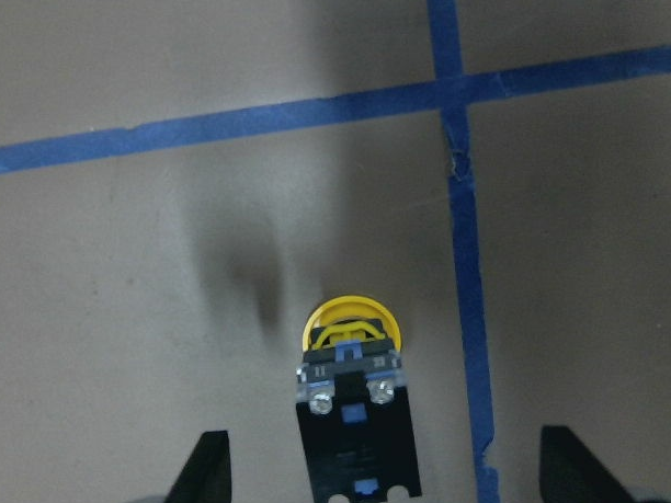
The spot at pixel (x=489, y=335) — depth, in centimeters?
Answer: About 20.6 centimeters
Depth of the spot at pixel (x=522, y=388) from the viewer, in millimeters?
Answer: About 212 millimeters
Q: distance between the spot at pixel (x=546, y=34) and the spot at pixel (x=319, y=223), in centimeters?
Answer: About 10.6 centimeters
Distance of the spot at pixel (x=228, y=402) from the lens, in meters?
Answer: About 0.212 meters
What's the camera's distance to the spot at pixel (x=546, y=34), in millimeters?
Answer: About 181 millimeters
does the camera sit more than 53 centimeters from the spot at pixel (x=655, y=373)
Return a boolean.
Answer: False
